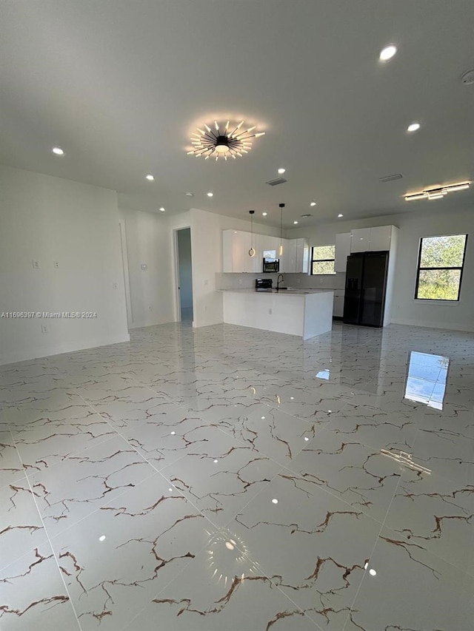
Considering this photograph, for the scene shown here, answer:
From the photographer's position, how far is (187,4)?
1.50m

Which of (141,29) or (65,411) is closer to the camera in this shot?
(141,29)

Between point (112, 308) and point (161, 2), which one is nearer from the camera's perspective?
point (161, 2)

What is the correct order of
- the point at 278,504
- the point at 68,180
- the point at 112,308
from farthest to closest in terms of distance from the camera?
the point at 112,308
the point at 68,180
the point at 278,504

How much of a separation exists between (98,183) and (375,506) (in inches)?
212

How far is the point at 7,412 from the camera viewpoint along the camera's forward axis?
2.48m

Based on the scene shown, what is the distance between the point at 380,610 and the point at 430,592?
24 cm

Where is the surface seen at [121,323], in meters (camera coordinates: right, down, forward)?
(-2.28, 0.16, 5.09)

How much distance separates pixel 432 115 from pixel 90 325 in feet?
17.9

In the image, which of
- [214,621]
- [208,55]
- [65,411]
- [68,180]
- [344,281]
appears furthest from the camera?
[344,281]

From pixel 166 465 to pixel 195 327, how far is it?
15.1 ft

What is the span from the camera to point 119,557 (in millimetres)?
1202

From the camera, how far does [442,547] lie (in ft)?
4.07

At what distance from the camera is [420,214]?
6.15 m

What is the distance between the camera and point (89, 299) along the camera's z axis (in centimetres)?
463

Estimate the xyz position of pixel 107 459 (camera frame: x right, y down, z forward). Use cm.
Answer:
(-93, 103, 185)

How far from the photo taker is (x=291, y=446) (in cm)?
196

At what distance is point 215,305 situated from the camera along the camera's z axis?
6.75 metres

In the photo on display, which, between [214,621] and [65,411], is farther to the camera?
[65,411]

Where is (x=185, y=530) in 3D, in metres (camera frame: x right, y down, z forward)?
(-0.26, 1.10, 1.33)

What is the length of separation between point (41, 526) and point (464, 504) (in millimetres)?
2332

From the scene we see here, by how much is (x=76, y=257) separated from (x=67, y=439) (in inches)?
133

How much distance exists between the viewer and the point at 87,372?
348cm
